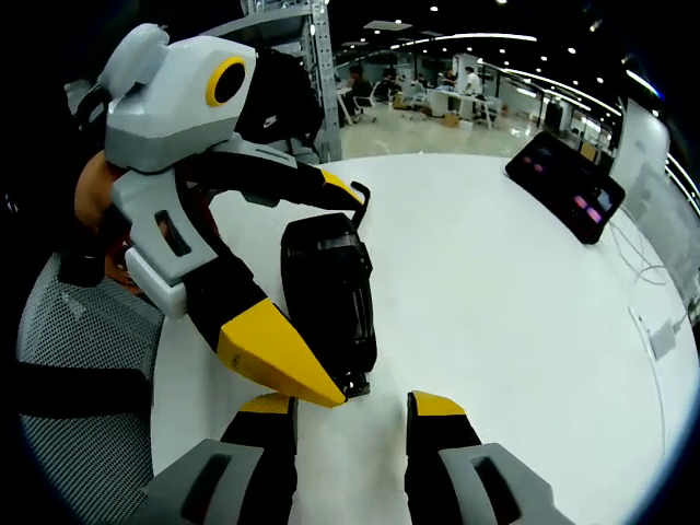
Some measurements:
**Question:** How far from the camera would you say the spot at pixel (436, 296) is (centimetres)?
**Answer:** I'd say 18.3 centimetres.

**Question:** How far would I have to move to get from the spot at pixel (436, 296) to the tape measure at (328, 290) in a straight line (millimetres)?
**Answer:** Roughly 111 millimetres.

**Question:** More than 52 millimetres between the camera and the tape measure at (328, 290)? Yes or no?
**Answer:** yes

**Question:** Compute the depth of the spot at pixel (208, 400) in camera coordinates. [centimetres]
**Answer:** 14.2 centimetres.

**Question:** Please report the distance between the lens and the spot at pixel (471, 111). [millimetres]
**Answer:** Maybe 2945 millimetres.

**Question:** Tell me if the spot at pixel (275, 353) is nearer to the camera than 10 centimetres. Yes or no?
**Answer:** yes

